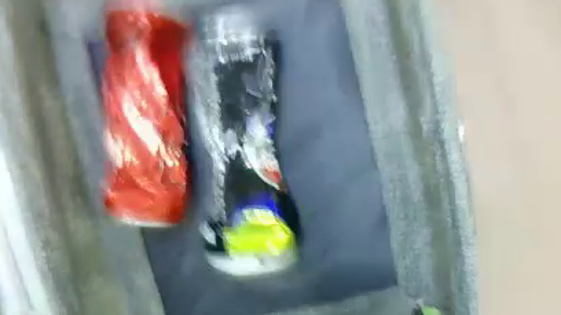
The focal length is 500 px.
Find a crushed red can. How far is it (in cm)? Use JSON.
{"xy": [142, 79], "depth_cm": 26.7}
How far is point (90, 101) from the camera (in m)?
0.304
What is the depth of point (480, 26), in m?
0.291
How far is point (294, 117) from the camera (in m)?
0.302
